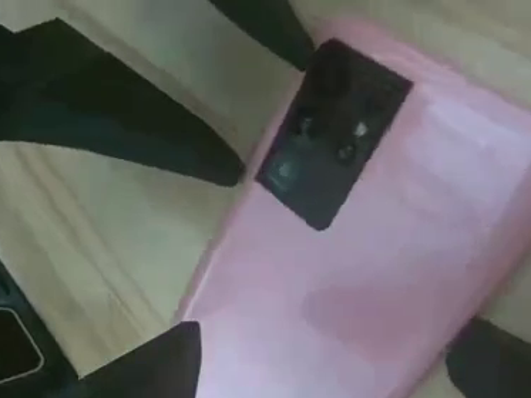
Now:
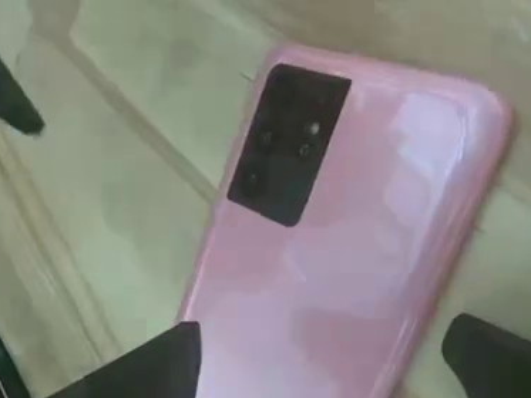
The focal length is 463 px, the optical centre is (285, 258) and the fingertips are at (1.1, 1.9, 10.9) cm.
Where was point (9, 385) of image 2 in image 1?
[38, 337]
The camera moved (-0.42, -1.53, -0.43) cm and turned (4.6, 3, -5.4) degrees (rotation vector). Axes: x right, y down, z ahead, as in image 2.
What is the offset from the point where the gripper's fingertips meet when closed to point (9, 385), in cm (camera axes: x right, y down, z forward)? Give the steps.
In image 1: (38, 337)
Lens distortion: small
Without the rotation = (38, 337) rotated by (-4.6, -3, 5.4) degrees = (-7, 353)
Shift in y = 353 - 385 = -32 px
Pixels from centre = 353 - 258 = 95 px
Depth = (focal length * move down - pixels from centre * move ahead) / shift = (463 * (-1.53) - 95 * (-0.43)) / (-32) = (-708.39 - (-40.85)) / (-32) = -667.54 / (-32) = 20.9 cm
Right of the camera ~ -12.7 cm
Down from the camera ~ 5.8 cm
Offset = (right, down, depth) - fingertips = (-12.7, 5.8, 20.9) - (1.1, 1.9, 10.9) = (-13.8, 3.9, 10.0) cm
Would closing now pinch that exact spot? no
